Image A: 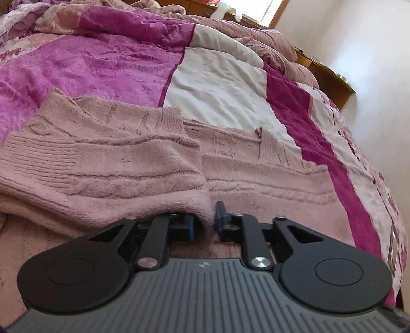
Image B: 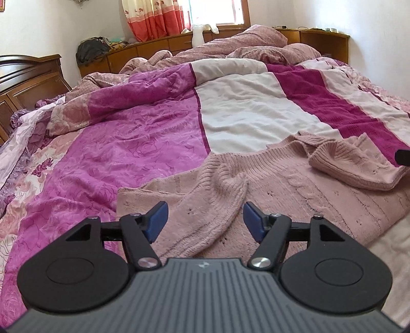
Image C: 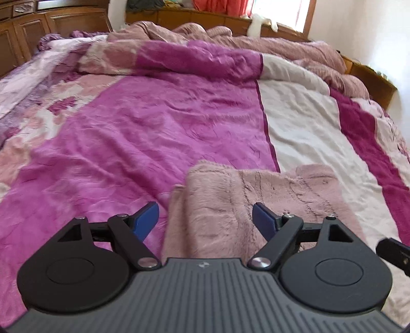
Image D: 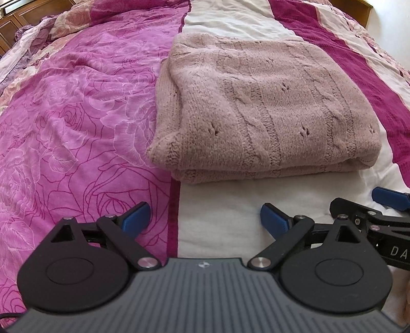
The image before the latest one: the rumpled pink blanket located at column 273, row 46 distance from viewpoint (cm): 82
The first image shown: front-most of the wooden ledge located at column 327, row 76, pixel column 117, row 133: pixel column 117, row 133
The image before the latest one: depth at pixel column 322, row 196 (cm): 19
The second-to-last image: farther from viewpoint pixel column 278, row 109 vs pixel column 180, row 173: pixel column 278, row 109
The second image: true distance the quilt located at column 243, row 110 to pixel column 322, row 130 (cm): 22
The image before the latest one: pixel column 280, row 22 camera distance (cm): 197
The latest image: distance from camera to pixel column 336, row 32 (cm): 41
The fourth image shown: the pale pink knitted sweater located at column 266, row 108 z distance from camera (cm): 14
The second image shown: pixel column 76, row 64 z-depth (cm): 177
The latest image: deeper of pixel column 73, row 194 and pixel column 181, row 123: pixel column 73, row 194
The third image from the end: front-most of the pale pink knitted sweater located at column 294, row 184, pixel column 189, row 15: pale pink knitted sweater located at column 294, row 184
